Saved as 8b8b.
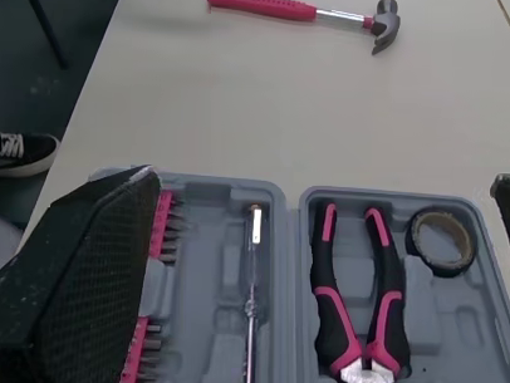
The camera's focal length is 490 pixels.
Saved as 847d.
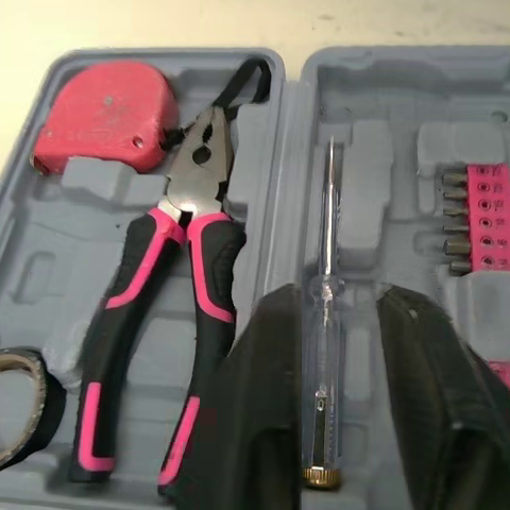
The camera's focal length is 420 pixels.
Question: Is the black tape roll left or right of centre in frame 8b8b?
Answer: Right.

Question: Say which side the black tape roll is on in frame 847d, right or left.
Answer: Left.

